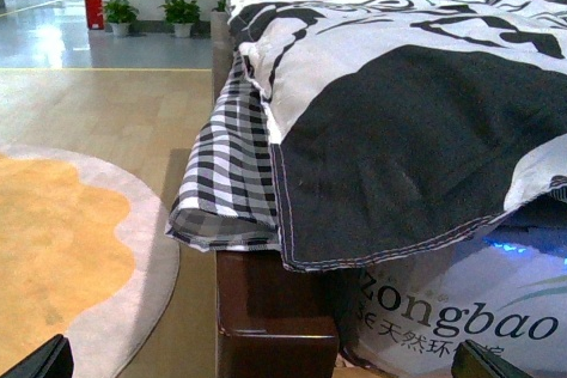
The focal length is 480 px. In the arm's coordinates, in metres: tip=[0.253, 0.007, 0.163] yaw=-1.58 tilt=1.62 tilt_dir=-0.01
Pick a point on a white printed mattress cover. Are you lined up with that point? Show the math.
White printed mattress cover: pixel (457, 317)
Going straight down, the gripper lands: below the picture
Offset right in the picture: about 0.088 m
Offset up in the picture: about 0.077 m
Picture right, in the arm's axes = (cos(yaw), sin(yaw)) = (cos(-1.58), sin(-1.58)) = (-0.009, -1.000)
Picture up, in the arm's axes = (-sin(yaw), cos(yaw)) = (1.000, -0.009)
Move = offset right * picture right + offset up * picture up = 0.088 * (-0.009, -1.000) + 0.077 * (1.000, -0.009) = (0.076, -0.089) m
Target = tip + move = (0.253, 0.007) + (0.076, -0.089) = (0.329, -0.082) m
Distance to move = sqrt(0.076^2 + (-0.089)^2) = 0.117 m
Lined up (within 0.02 m)? 0.117 >= 0.02, so no
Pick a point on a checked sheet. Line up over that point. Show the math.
Checked sheet: pixel (224, 190)
Going straight down, the gripper lands: below the picture
Offset right in the picture: about -0.005 m
Offset up in the picture: about 0.169 m
Picture right, in the arm's axes = (cos(yaw), sin(yaw)) = (cos(-1.58), sin(-1.58)) = (-0.009, -1.000)
Picture up, in the arm's axes = (-sin(yaw), cos(yaw)) = (1.000, -0.009)
Move = offset right * picture right + offset up * picture up = -0.005 * (-0.009, -1.000) + 0.169 * (1.000, -0.009) = (0.169, 0.003) m
Target = tip + move = (0.253, 0.007) + (0.169, 0.003) = (0.422, 0.010) m
Distance to move = sqrt(0.169^2 + 0.003^2) = 0.169 m
Lined up before the move (within 0.02 m)? 0.169 >= 0.02, so no
